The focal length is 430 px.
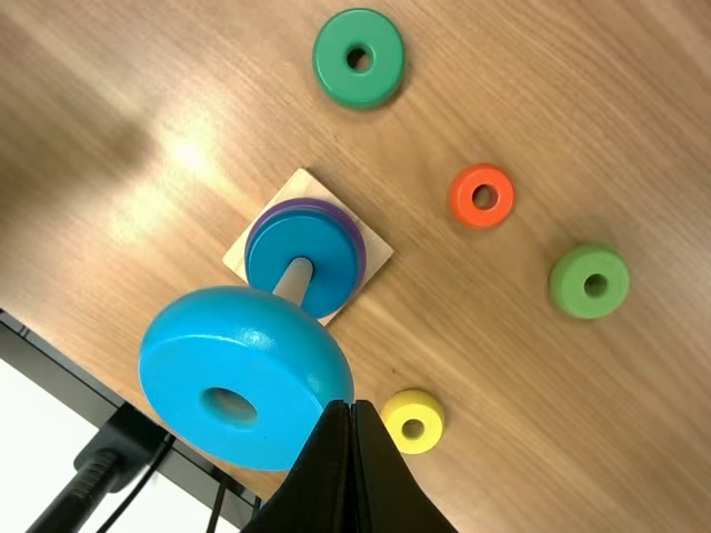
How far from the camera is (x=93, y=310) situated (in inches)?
12.49

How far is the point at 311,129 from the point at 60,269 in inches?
8.18

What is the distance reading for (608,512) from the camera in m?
0.363

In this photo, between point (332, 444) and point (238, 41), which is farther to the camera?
point (238, 41)

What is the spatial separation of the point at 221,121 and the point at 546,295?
0.861ft

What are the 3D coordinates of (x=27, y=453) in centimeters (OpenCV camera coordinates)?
(-26.3, 15.2, 34.9)

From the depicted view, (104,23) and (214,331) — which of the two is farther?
(104,23)

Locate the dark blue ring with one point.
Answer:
[271,251]

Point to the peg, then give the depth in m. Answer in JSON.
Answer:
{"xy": [294, 281], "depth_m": 0.216}

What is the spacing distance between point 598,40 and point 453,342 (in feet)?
0.744

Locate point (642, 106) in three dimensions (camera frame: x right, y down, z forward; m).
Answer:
(0.198, -0.110, 0.287)

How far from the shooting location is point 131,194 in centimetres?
29.9

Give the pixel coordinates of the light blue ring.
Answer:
(267, 355)

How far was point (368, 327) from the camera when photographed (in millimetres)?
323

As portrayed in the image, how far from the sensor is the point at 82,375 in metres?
0.375

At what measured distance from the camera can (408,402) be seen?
0.319 meters

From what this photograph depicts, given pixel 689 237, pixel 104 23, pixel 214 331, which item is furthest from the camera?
pixel 689 237

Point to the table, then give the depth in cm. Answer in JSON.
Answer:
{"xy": [510, 388], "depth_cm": 33.5}

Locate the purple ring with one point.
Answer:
(362,265)

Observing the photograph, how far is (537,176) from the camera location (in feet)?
0.978

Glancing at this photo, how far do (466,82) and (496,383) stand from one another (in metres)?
0.222

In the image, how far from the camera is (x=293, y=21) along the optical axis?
0.275 metres
